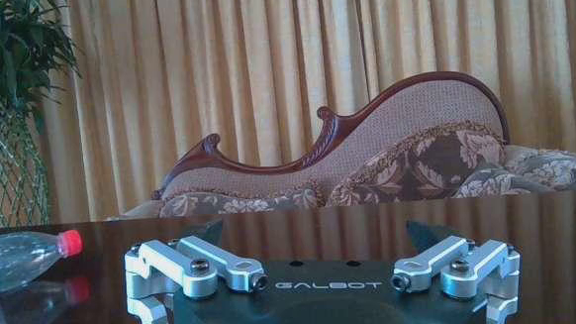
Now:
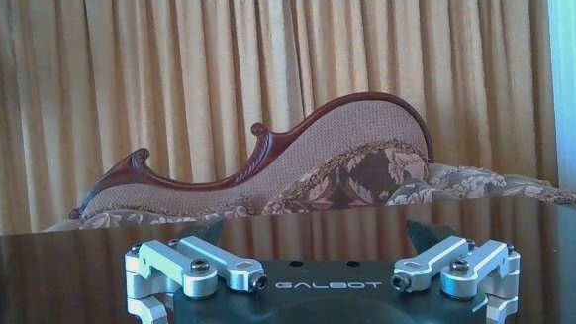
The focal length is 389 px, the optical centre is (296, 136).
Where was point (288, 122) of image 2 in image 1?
[353, 105]
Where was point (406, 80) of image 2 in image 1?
[477, 57]
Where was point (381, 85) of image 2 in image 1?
[451, 63]
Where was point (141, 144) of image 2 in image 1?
[211, 129]
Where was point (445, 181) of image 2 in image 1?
[524, 165]
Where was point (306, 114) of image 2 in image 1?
[371, 96]
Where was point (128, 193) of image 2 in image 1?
[202, 176]
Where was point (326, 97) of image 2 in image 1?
[392, 78]
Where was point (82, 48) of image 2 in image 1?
[155, 39]
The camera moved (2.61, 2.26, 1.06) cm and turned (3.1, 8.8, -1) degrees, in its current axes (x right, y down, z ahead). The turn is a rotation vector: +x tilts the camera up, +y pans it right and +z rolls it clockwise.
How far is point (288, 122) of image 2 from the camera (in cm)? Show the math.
Match in image 1: (353, 105)
Lens distortion: small
Without the rotation = (353, 105) rotated by (-3.1, -8.8, 1) degrees = (293, 127)
Shift in x = 293 - 288 = 5 px, too small to triangulate
Depth ~ 227.3 cm
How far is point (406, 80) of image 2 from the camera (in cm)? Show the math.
Match in image 1: (477, 57)
Lens distortion: small
Without the rotation = (477, 57) rotated by (-3.1, -8.8, 1) degrees = (408, 85)
Shift in y = 85 - 80 = 5 px, too small to triangulate
Depth ~ 238.2 cm
